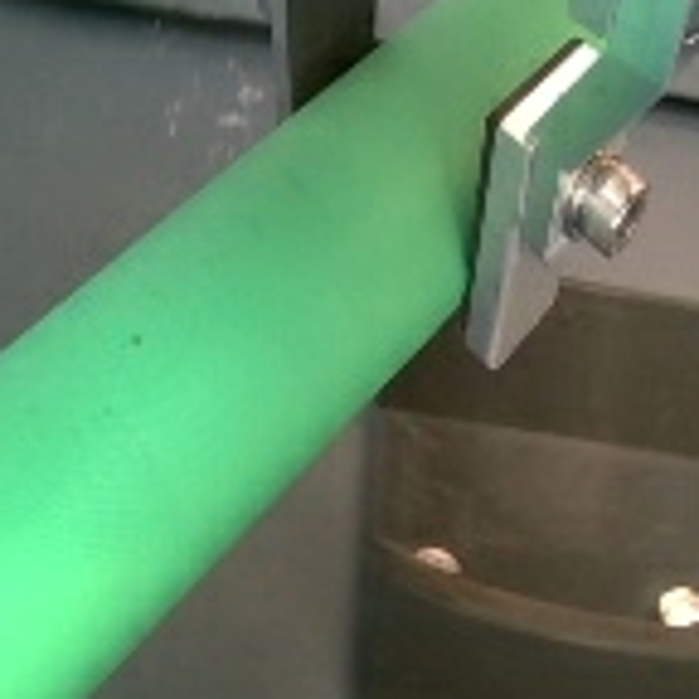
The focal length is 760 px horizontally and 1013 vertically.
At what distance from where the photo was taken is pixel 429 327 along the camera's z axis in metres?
0.142

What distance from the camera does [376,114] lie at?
0.142m

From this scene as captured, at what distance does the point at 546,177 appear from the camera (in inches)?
4.65

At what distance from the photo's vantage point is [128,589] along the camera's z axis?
112 mm

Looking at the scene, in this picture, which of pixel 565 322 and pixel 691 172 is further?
pixel 691 172

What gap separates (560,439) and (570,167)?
0.153m

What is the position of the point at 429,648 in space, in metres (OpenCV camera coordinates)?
(0.020, 0.056, 0.187)

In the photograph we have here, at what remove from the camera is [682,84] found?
13.79 inches

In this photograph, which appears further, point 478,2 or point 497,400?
point 497,400

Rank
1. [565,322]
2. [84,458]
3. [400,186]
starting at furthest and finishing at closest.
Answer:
[565,322] > [400,186] > [84,458]

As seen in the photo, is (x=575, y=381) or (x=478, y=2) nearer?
(x=478, y=2)

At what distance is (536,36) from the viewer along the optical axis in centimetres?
15.4

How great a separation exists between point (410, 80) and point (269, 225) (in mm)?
38

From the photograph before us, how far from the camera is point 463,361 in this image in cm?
25.9

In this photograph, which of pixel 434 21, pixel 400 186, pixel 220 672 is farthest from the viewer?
pixel 220 672

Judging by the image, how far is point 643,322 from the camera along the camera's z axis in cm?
25.3

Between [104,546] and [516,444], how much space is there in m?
0.176

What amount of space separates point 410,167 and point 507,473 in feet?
0.442

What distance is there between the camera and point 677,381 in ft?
0.840

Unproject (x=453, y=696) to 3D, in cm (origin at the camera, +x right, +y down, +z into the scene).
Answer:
(2.9, 7.1, 20.6)

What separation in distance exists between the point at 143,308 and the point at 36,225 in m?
0.203

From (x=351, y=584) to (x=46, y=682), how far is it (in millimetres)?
141

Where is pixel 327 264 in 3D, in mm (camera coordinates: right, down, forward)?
(-4, -11, 129)
